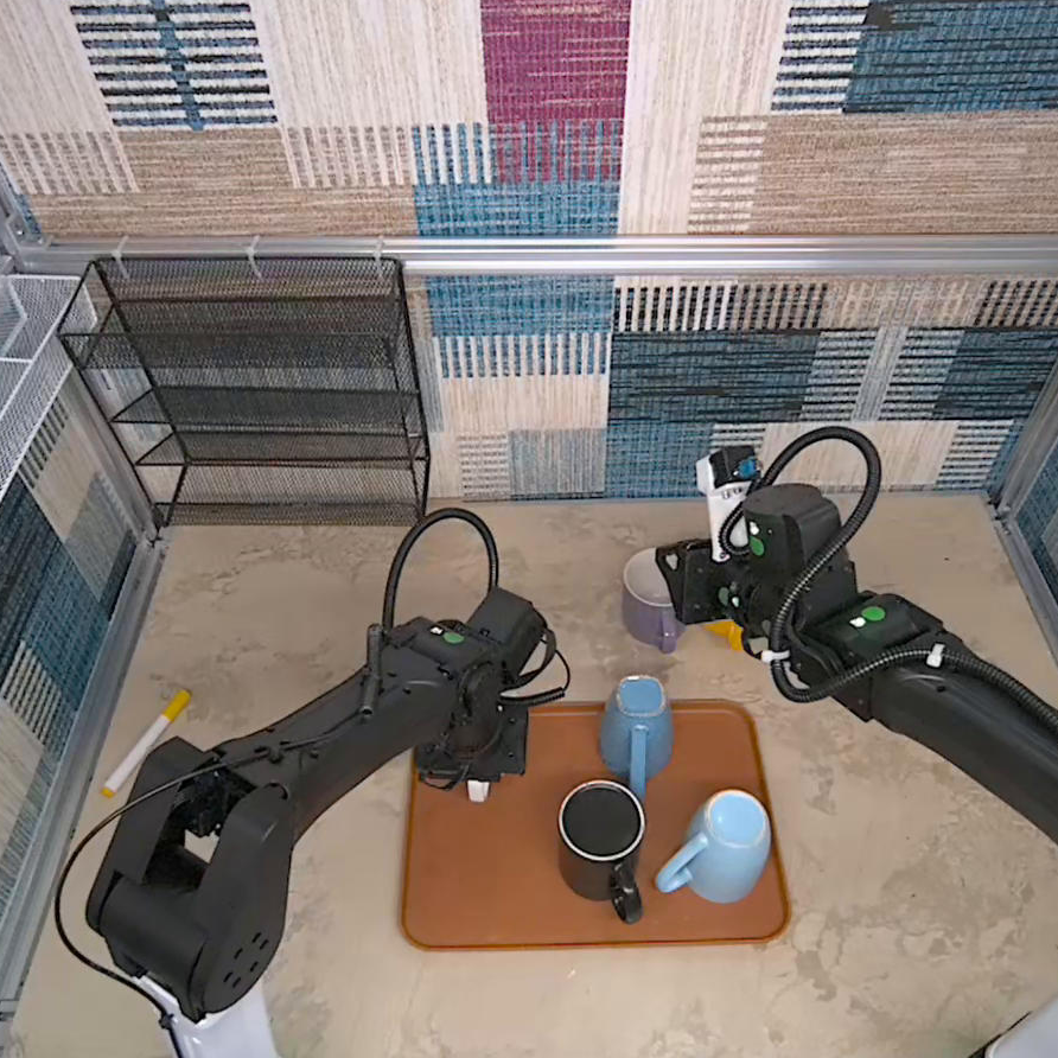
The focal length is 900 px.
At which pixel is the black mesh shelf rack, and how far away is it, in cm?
(159, 344), 106.7 cm
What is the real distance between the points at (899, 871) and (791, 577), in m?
0.428
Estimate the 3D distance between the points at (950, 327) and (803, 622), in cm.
61.9
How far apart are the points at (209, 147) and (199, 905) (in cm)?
74.2
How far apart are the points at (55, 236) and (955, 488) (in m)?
1.166
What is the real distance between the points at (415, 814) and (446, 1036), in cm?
21.7
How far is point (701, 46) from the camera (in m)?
0.820
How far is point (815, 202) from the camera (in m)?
0.948
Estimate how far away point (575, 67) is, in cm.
83.2
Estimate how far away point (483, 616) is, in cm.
74.8
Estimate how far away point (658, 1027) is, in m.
0.816
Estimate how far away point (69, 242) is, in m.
0.947
